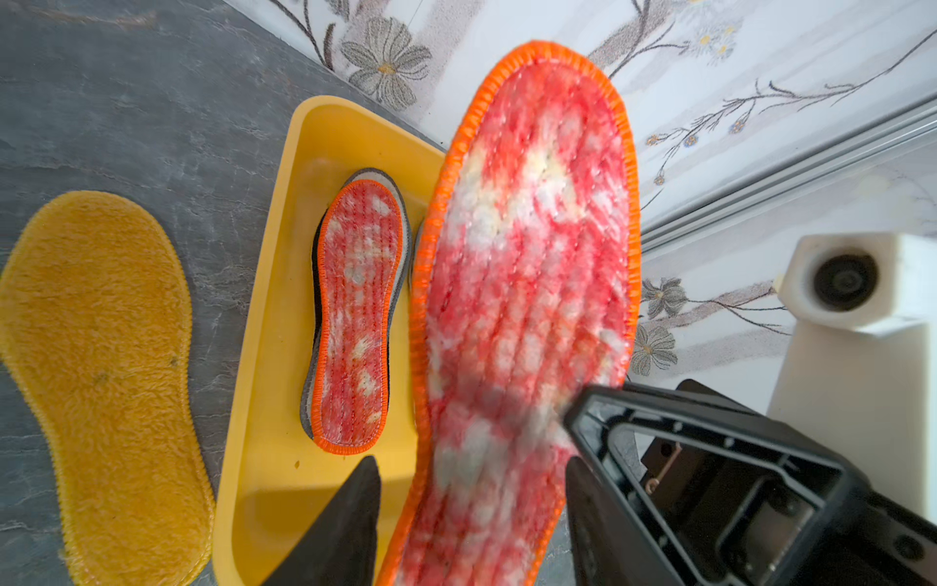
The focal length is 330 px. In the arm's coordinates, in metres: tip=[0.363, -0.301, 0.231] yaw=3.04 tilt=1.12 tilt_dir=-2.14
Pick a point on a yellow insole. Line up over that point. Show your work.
Yellow insole: pixel (95, 306)
Where the gripper would land: (472, 473)
Error right in the picture ~ -0.120 m
Error up in the picture ~ 0.082 m
Picture right, in the arm's axes = (cos(yaw), sin(yaw)) = (cos(3.04), sin(3.04)) = (-0.995, 0.101)
Picture up, in the arm's axes = (-sin(yaw), cos(yaw)) = (-0.101, -0.995)
Move = error right * picture right + error up * picture up = -0.120 * (-0.995, 0.101) + 0.082 * (-0.101, -0.995) = (0.111, -0.094) m
New position = tip + move = (0.363, -0.301) + (0.111, -0.094) = (0.474, -0.395) m
Distance to move = sqrt(0.111**2 + (-0.094)**2) = 0.145 m
Already lined up (within 0.02 m)? 0.145 >= 0.02, so no
